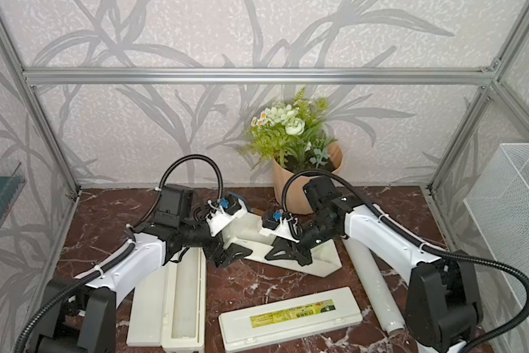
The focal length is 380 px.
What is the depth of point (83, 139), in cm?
112.7
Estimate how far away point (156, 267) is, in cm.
66.0
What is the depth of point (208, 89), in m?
1.01
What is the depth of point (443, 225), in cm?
116.4
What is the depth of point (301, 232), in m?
0.82
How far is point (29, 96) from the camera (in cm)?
98.1
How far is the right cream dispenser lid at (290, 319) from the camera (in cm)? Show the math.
Endpoints: (285, 300), (294, 338)
Physical span ~ 9.2 cm
Span in the image = sqrt((294 - 285)**2 + (338 - 300)**2) = 39 px
Distance from the camera = focal length * physical span / span in the image = 380 * 9.2 / 39 = 89.6 cm
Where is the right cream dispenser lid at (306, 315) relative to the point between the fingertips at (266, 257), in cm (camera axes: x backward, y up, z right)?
-2.5, -14.2, 10.0
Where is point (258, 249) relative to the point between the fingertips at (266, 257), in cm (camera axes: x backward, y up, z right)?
3.2, 2.2, -1.9
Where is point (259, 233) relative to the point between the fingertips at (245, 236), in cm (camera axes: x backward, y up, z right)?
7.9, 1.0, 2.7
